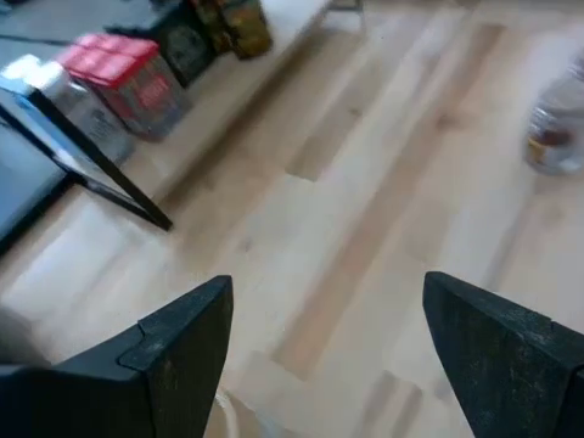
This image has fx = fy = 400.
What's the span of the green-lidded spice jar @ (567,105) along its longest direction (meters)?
0.070
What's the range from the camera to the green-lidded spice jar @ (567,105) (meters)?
0.266
